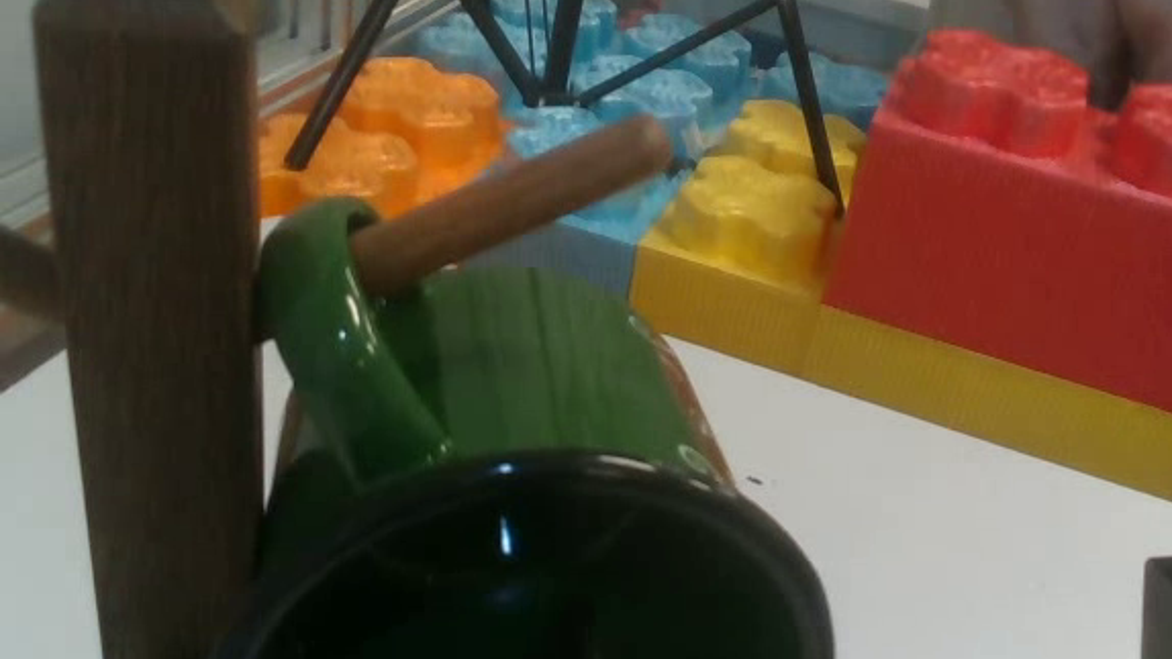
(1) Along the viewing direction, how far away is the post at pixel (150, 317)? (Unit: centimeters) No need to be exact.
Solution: About 17 centimeters
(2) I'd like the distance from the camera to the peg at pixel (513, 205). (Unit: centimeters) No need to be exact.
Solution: About 17 centimeters
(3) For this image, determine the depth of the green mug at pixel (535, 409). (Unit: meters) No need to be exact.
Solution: About 0.18 meters
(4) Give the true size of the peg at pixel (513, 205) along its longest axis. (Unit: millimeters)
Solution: About 49 millimeters
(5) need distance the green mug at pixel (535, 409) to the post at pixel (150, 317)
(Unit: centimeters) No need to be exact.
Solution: About 5 centimeters
